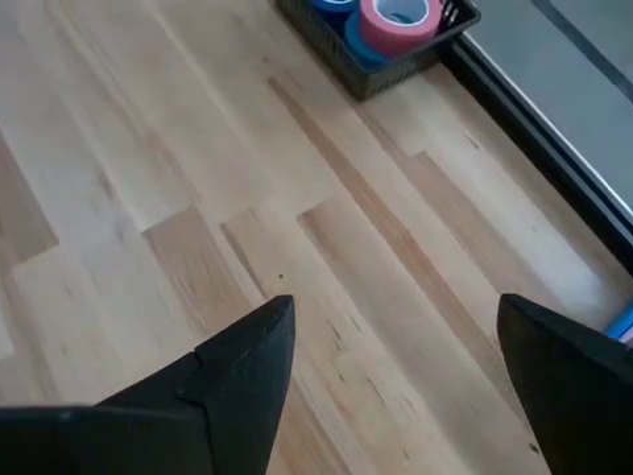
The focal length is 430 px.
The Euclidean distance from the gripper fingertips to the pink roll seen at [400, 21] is 279 mm.
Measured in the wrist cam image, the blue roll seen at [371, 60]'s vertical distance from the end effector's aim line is 68 mm up.
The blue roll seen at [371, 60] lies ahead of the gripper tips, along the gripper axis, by 257 mm.
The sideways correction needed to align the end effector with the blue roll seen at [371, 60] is 4 mm to the left.
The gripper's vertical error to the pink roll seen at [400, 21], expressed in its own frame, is 95 mm up.
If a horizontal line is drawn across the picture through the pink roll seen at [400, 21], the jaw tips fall below it.
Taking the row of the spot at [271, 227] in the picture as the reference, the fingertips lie below it.
